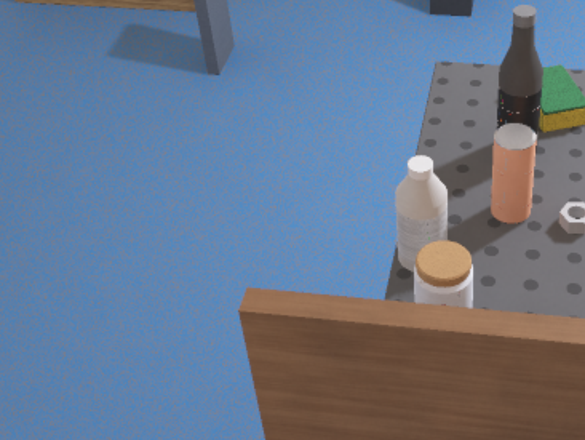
(1) Is it the spot at pixel 342,154 or the bottle located at 521,74 that's closer to the camera?
Solution: bottle located at 521,74
(2) Compute the depth of the spot at pixel 446,172 in camera coordinates. (Unit: feet) Leave out the unit.
Solution: 4.3
(3) Is the spot at pixel 518,168 at less than 9 ft from the camera?
Solution: Yes.
(4) Distance of the bottle located at 521,74 relative to the spot at pixel 342,154 (feet)? Leave out the unit.
Solution: 4.8
(5) Checking: how far is the spot at pixel 216,429 from my camera right now (feet)? Leave out the unit.
Solution: 6.8
(6) What's the extra depth of the spot at pixel 195,346 beyond the spot at pixel 427,207 (feet)? Leave out the unit.
Solution: 3.7
